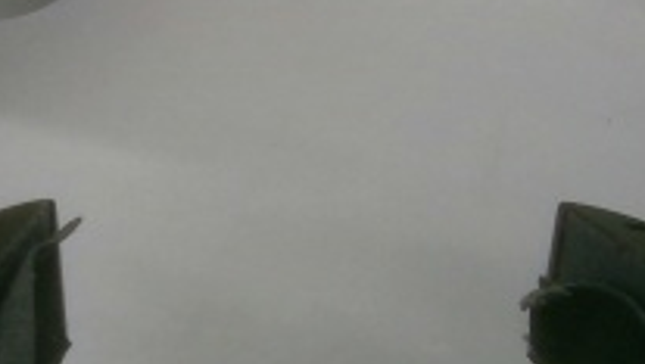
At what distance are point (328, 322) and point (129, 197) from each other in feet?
0.211

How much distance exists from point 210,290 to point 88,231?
0.038 metres

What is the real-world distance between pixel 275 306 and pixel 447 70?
0.326 ft

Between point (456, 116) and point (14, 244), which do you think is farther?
point (456, 116)

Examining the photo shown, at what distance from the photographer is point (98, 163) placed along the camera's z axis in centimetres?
18.7

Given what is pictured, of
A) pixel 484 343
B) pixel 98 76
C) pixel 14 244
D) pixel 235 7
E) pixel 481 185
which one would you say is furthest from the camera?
pixel 235 7

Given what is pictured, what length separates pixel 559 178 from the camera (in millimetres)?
186

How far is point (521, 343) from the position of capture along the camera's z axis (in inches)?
6.02

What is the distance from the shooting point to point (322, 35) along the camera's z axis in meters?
0.228

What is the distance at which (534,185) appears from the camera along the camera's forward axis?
18.5cm

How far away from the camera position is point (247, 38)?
0.226 meters

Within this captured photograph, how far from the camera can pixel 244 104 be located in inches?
8.05

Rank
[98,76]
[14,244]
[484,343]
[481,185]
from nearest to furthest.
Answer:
[14,244]
[484,343]
[481,185]
[98,76]

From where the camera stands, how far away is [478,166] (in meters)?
0.188

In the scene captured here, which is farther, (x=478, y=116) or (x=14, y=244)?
(x=478, y=116)

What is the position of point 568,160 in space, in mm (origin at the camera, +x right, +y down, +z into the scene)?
(65, -6, 191)

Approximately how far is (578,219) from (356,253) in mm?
80

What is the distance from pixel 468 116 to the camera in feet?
0.663

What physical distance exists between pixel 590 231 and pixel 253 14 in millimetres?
169

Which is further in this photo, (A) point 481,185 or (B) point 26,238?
(A) point 481,185

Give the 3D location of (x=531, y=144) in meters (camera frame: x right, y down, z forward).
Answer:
(0.057, -0.010, 0.195)

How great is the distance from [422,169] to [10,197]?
112 millimetres

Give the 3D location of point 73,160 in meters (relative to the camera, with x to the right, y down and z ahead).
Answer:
(-0.071, -0.006, 0.187)
